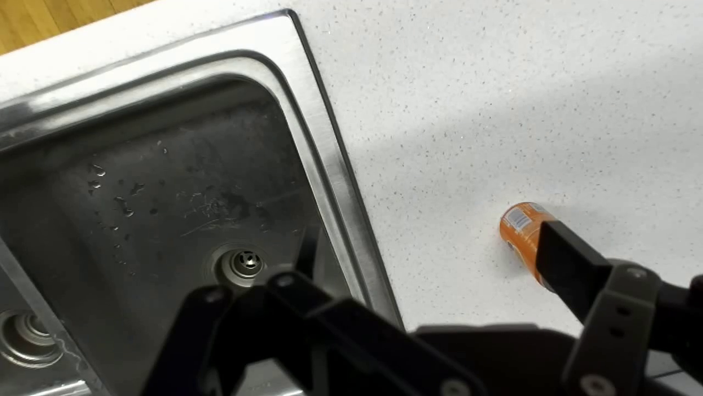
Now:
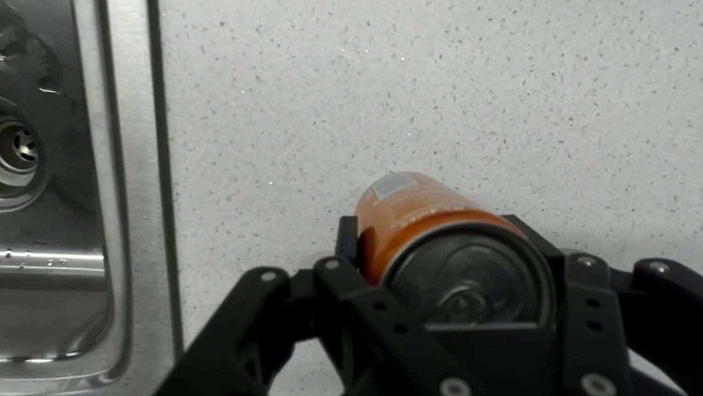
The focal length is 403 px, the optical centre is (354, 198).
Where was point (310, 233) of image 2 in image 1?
[459, 285]
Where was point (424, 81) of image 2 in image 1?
[500, 191]
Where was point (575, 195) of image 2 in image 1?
[606, 217]
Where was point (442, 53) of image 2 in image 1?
[506, 174]
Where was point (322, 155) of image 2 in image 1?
[455, 245]
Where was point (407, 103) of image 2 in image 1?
[494, 205]
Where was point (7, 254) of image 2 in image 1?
hidden
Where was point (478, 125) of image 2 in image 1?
[537, 202]
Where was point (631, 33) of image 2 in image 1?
[613, 127]
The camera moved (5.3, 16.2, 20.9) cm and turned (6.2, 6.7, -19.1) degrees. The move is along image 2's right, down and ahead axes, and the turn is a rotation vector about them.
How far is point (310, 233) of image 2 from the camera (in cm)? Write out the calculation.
Same point in image 1: (459, 285)
Lens distortion: small
Corrected for the turn = (459, 285) rotated by (-6.2, -6.7, 19.1) degrees = (372, 352)
Shift in y = 352 - 233 = 119 px
Pixels from centre = 352 - 198 = 154 px
Depth = (focal length * move down - pixels from centre * move ahead) / shift = (403 * 16.2 - 154 * 20.9) / 119 = (6528.6 - 3218.6) / 119 = 3310 / 119 = 27.8 cm
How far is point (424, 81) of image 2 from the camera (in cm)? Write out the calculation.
Same point in image 1: (500, 191)
Lens distortion: small
Corrected for the turn = (500, 191) rotated by (-6.2, -6.7, 19.1) degrees = (438, 273)
Shift in y = 273 - 81 = 192 px
Pixels from centre = 273 - 198 = 75 px
Depth = (focal length * move down - pixels from centre * move ahead) / shift = (403 * 16.2 - 75 * 20.9) / 192 = (6528.6 - 1567.5) / 192 = 4961.1 / 192 = 25.8 cm
